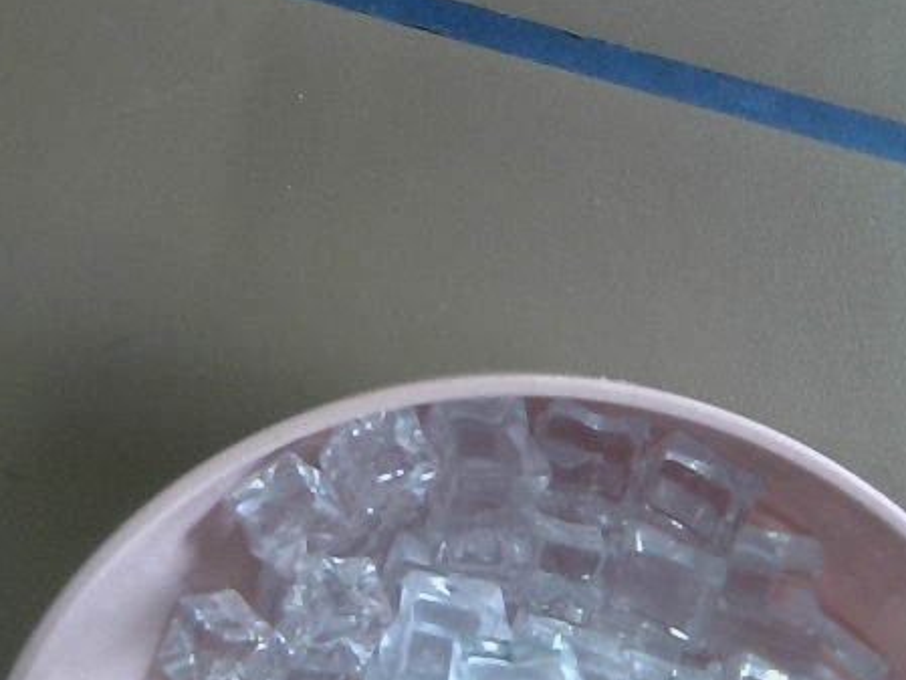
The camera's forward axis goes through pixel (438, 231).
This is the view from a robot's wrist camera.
Report x, y, z in centimeters for the ice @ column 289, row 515, relative to the camera, with axes x forward, y left, z up.

[20.4, 3.3, -6.2]

